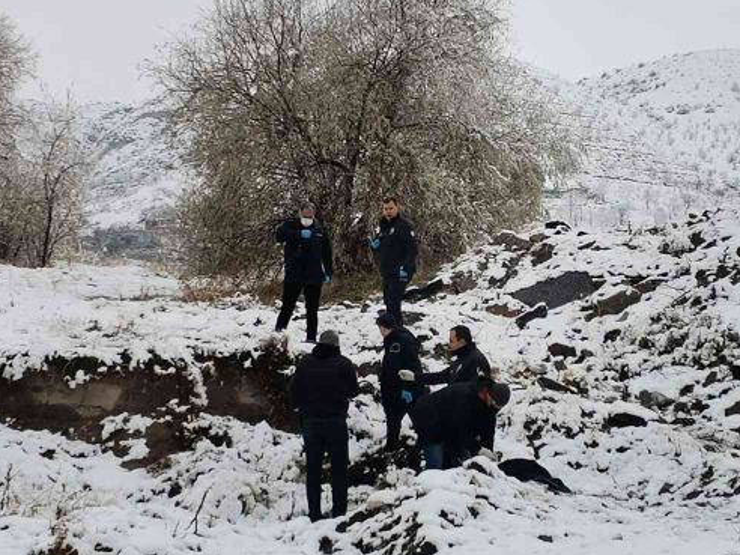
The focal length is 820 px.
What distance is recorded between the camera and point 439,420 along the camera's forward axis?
382 inches

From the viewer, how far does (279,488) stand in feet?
34.0

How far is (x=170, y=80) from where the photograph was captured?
21.7 metres

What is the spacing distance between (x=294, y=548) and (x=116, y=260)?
162 feet

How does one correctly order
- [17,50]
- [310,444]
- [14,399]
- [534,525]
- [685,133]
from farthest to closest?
[685,133], [17,50], [14,399], [310,444], [534,525]

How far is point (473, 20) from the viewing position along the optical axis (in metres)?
22.3

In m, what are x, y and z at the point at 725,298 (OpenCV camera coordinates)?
(6.26, 0.37, 14.11)

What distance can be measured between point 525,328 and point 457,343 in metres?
6.12

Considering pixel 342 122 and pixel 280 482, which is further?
pixel 342 122

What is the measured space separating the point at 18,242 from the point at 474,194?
2525 centimetres

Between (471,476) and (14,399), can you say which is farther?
(14,399)

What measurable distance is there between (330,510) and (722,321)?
25.6ft

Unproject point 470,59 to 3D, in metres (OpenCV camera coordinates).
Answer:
(2.58, -5.58, 21.16)

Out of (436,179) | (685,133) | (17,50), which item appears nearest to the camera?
(436,179)

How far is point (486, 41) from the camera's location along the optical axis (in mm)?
22849

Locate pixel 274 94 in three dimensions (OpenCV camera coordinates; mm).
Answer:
(-2305, -4470, 20478)

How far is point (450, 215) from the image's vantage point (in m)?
20.6

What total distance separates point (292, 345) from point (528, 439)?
157 inches

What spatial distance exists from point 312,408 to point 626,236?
12.1 meters

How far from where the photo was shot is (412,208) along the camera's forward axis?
788 inches

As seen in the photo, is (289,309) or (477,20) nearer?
(289,309)

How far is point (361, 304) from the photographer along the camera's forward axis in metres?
17.1

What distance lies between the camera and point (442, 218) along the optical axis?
67.2ft
